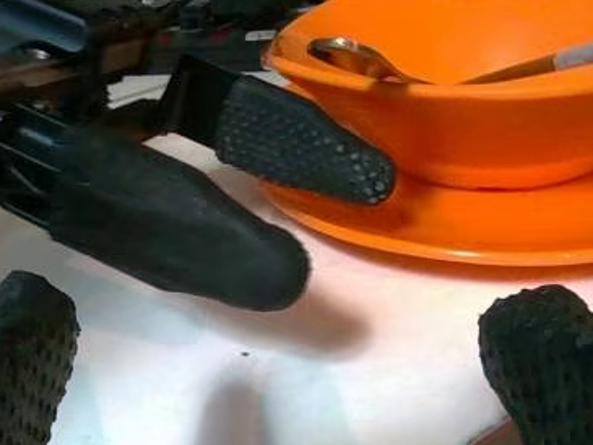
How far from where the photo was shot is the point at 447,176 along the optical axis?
9.09 inches

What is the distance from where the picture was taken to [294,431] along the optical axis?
6.42 inches

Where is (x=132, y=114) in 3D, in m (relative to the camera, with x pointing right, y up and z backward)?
(-0.051, 0.034, -0.201)

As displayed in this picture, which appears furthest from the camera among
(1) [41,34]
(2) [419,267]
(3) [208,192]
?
(2) [419,267]

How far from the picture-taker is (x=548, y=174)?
0.223m

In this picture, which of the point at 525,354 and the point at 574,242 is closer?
the point at 525,354

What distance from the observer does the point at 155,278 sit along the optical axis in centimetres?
13.9

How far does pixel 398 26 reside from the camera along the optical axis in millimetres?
314

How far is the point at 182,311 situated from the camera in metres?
0.219

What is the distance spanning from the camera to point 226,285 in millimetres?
134

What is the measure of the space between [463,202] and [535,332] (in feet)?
0.483

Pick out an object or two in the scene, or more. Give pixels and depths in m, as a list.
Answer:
- orange plate (571, 226): 0.213 m

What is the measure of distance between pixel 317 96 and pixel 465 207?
0.063 meters

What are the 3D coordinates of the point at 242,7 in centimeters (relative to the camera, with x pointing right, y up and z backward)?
(-4.1, 15.9, -48.7)

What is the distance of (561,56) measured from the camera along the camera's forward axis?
19.8 centimetres

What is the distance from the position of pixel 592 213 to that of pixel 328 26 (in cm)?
14.5

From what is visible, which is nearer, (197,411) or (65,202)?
(65,202)
